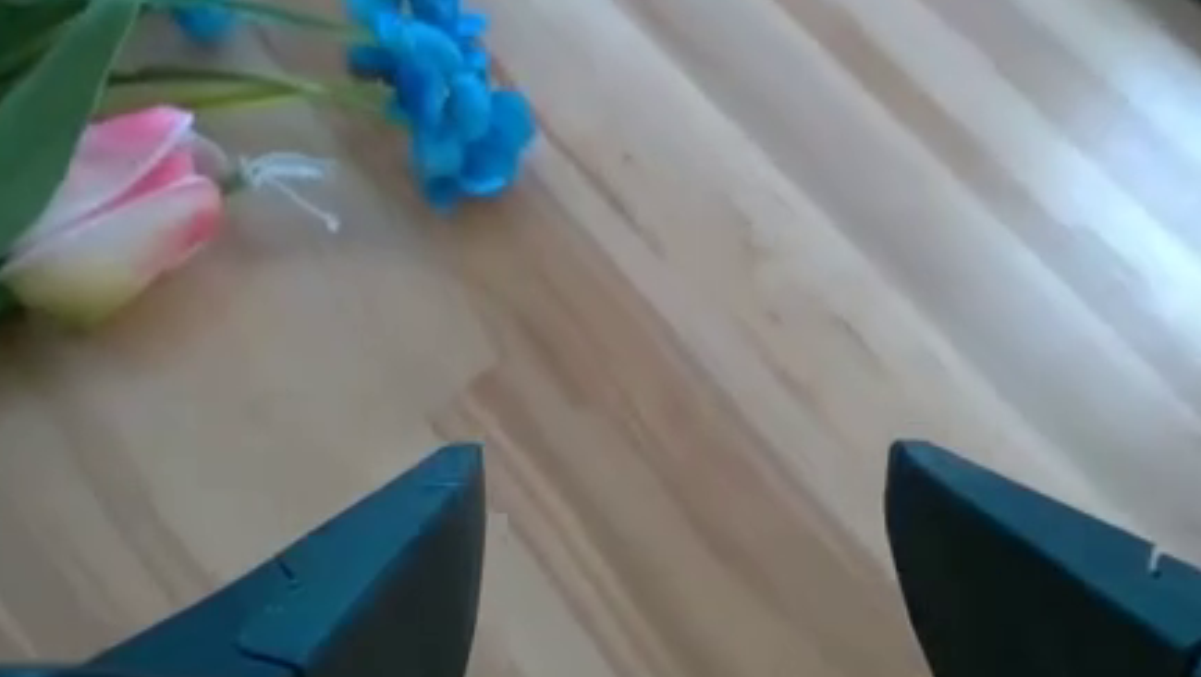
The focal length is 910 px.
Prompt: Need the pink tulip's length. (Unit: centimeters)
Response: 5 centimeters

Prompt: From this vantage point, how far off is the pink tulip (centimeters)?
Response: 17 centimeters

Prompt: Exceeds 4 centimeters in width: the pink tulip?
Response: No

